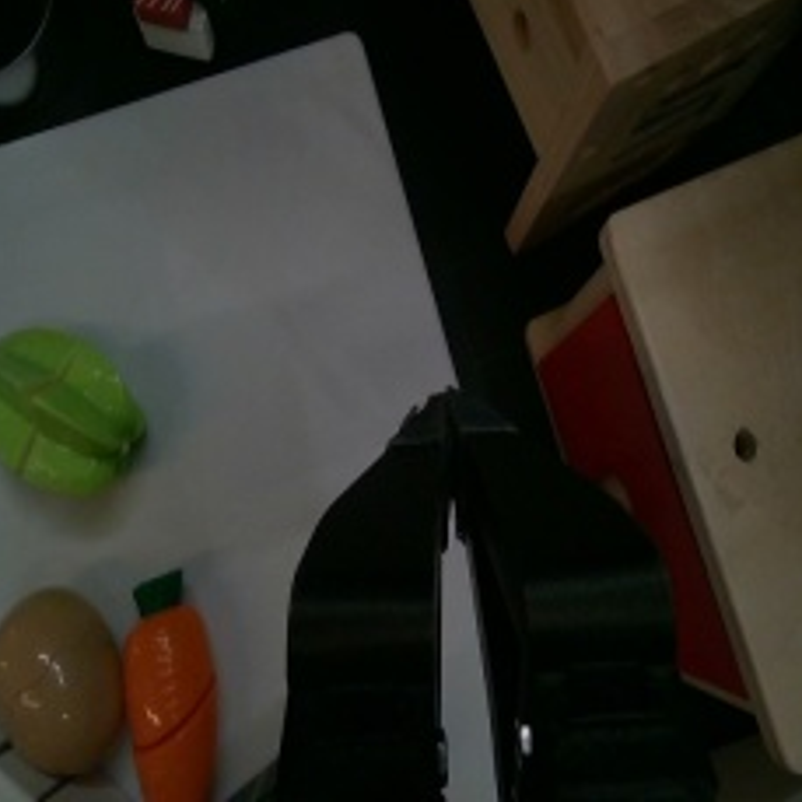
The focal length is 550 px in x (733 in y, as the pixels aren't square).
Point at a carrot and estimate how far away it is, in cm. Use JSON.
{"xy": [169, 670], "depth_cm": 22.6}
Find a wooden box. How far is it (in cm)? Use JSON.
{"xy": [614, 33], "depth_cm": 18.7}
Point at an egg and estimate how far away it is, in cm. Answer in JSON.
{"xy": [54, 663], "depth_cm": 21.6}
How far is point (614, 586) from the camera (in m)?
0.072
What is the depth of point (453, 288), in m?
0.299
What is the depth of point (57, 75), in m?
0.300
